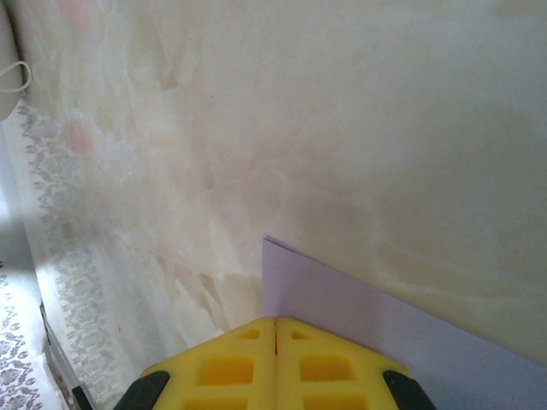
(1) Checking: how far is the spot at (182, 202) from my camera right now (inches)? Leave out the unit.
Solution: 4.8
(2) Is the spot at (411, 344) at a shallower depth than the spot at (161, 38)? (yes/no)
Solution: yes
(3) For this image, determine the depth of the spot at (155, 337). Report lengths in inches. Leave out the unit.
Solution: 6.9
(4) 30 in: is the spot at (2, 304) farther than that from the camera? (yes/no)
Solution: no
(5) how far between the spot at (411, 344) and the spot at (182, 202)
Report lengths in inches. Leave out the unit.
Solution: 3.4
